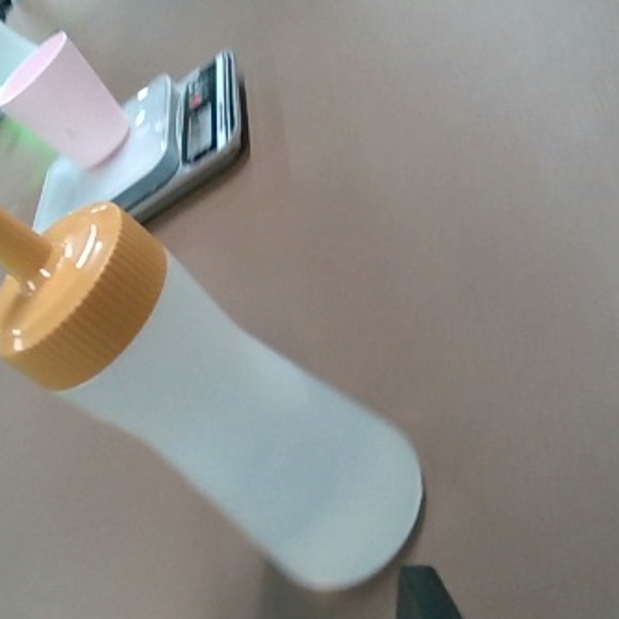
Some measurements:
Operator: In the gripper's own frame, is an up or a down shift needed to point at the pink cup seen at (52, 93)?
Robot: Up.
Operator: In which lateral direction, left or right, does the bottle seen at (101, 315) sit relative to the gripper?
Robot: Left.
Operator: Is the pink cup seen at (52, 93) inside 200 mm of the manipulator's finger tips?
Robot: No.
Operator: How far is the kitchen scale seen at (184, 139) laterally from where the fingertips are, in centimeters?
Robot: Left 2.7 cm.
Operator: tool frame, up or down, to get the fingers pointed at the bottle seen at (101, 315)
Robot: Up.
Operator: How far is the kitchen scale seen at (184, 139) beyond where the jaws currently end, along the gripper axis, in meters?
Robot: Roughly 0.389 m.
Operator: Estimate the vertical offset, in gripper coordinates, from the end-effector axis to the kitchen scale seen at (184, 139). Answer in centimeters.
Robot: Up 14.8 cm.
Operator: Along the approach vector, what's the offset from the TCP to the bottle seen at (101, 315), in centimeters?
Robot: Roughly 1.9 cm.
